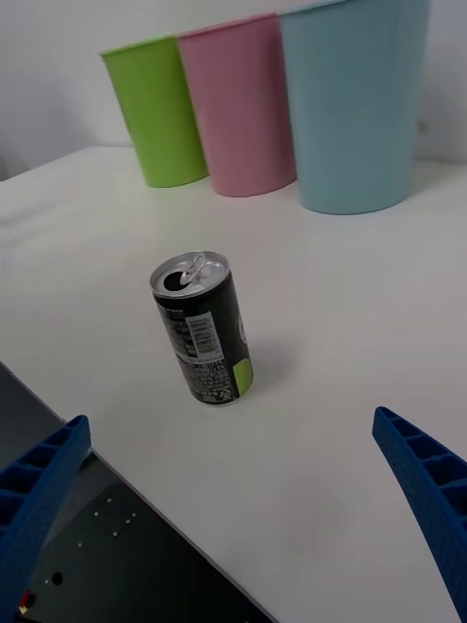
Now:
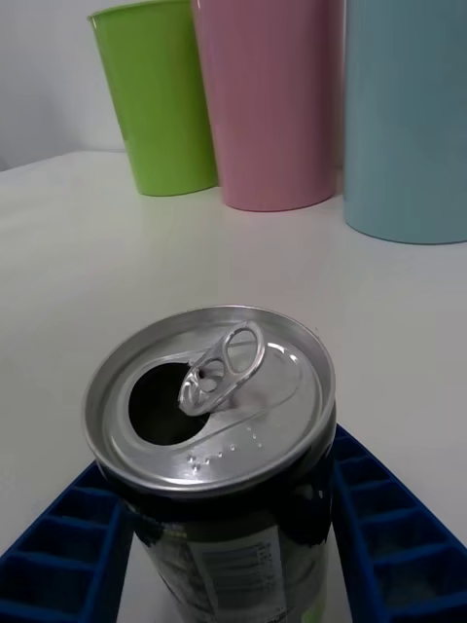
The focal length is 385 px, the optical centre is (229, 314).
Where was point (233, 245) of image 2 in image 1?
[217, 223]
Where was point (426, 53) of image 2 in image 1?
[327, 91]
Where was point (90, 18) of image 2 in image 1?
[101, 55]
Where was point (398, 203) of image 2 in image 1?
[326, 187]
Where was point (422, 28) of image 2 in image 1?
[322, 76]
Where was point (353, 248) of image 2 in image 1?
[299, 220]
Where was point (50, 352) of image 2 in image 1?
[101, 298]
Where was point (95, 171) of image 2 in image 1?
[108, 167]
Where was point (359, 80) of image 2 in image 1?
[292, 105]
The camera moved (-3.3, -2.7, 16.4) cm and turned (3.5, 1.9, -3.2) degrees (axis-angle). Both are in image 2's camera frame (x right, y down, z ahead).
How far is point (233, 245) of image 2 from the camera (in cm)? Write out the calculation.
Same point in image 1: (217, 223)
Lens distortion: small
Without the rotation = (217, 223) rotated by (-3.5, -1.9, 3.2) degrees = (209, 247)
Shift in x = 209 - 233 = -24 px
Pixels from centre = 209 - 229 = -20 px
Depth = (focal length * move right - pixels from centre * move ahead) / shift = (385 * (-3.3) - (-20) * 16.4) / (-24) = (-1270.5 - (-328)) / (-24) = -942.5 / (-24) = 39.3 cm
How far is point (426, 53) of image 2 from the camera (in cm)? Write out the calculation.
Same point in image 1: (327, 91)
Lens distortion: too large to triangulate
Estimated depth: about 26.6 cm
